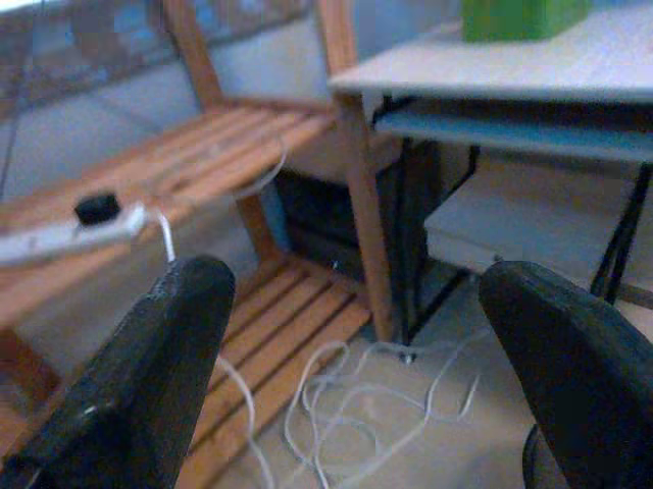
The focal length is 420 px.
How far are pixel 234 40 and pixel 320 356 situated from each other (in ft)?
2.57

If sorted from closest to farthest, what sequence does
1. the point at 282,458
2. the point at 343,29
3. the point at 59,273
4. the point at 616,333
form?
the point at 616,333 → the point at 59,273 → the point at 343,29 → the point at 282,458

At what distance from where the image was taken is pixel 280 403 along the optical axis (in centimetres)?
84.4

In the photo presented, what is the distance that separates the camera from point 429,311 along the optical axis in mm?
1021

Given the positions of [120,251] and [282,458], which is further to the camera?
[282,458]

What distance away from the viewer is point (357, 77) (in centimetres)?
60.2

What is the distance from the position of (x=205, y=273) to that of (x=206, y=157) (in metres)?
0.66

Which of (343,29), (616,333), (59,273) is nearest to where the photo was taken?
(616,333)

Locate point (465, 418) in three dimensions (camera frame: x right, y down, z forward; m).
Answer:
(0.279, 0.358, 0.852)

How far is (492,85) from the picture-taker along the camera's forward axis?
18.49 inches

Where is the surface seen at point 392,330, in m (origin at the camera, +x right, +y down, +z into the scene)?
(0.151, 0.209, 1.009)

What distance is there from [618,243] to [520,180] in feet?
0.84

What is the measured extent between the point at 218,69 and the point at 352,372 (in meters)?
0.80

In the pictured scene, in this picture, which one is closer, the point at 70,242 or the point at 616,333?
the point at 616,333

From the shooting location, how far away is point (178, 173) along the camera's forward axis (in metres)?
0.66

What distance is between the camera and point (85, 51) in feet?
2.68

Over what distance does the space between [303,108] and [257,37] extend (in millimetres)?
404

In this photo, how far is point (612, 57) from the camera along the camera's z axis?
45.8 cm

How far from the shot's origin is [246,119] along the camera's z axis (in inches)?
32.09

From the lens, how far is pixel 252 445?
34.75 inches

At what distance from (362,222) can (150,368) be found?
2.523 ft

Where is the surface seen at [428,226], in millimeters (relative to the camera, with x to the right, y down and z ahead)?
(202, -37, 860)

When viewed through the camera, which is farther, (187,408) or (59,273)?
(59,273)
